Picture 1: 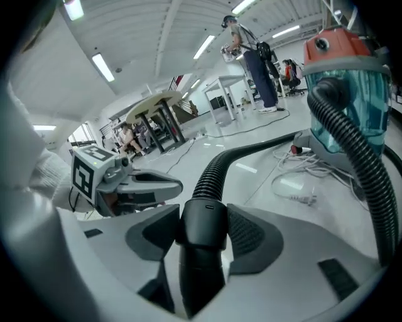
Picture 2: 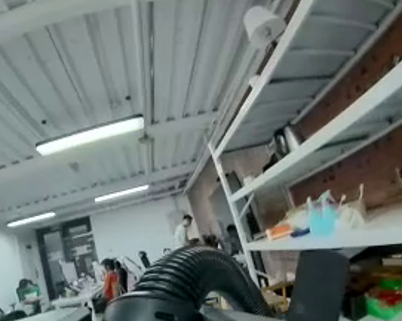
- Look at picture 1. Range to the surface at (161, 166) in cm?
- 100.4 cm.
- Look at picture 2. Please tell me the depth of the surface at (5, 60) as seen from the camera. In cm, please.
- 138.6 cm.
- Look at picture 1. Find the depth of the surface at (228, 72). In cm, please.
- 395.8 cm.
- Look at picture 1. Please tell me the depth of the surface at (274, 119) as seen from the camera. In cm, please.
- 80.7 cm.
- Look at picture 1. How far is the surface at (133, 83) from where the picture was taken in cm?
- 291.3 cm.
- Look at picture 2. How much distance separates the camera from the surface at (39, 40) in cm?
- 143.5 cm.
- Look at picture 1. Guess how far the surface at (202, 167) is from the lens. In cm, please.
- 59.9 cm.
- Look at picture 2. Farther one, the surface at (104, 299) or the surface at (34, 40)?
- The surface at (104, 299).
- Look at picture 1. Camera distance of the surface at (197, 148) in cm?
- 98.8 cm.
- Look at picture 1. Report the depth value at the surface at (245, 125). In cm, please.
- 102.7 cm.
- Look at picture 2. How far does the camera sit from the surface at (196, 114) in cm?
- 348.5 cm.
